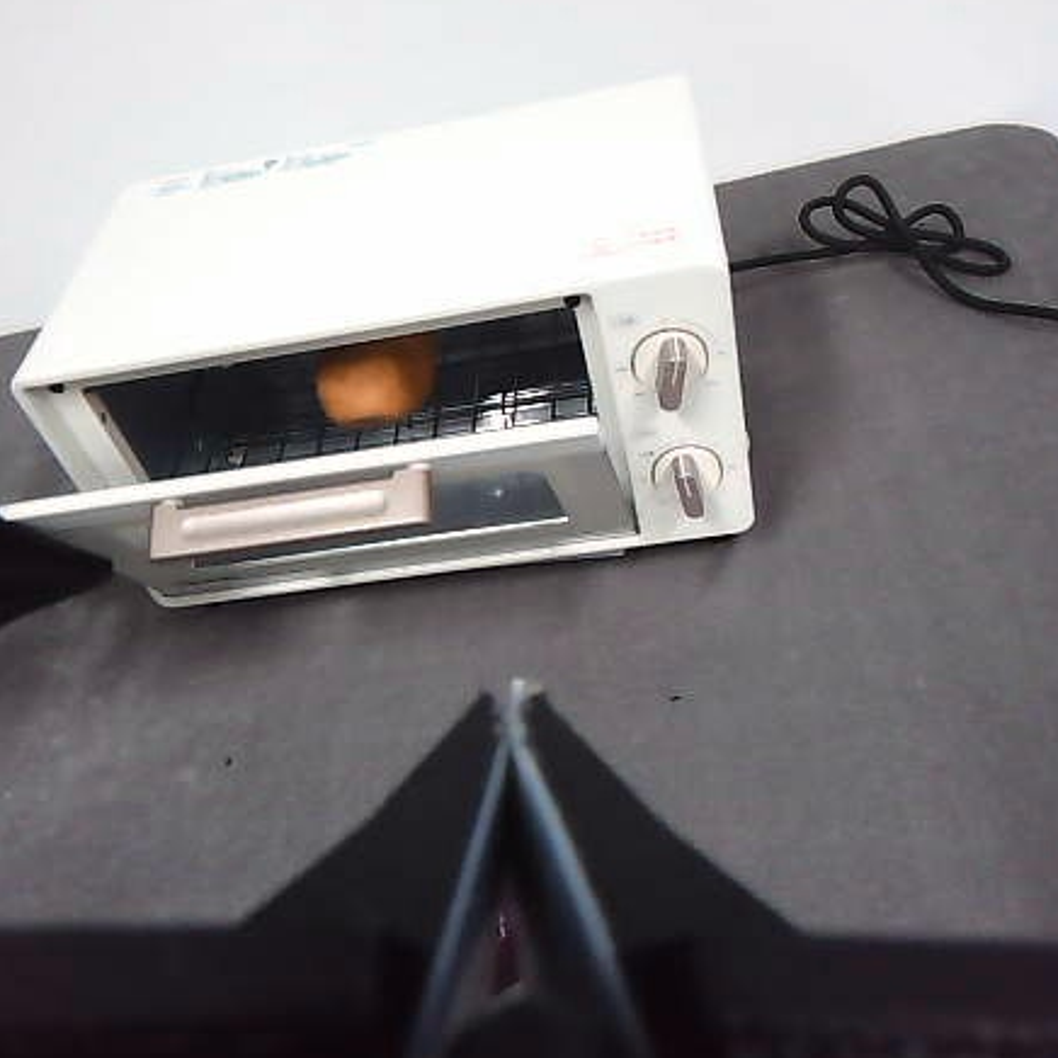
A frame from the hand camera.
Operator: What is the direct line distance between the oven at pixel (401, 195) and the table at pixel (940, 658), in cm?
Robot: The actual distance between the oven at pixel (401, 195) and the table at pixel (940, 658) is close to 37.7 cm.
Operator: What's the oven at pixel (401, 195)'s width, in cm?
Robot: In reality, the oven at pixel (401, 195) is 35.8 cm wide.
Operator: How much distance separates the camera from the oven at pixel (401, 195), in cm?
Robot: The oven at pixel (401, 195) lies at roughly 60.4 cm from the camera.
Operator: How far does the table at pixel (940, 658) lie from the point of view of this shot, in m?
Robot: The depth of the table at pixel (940, 658) is 0.557 m.
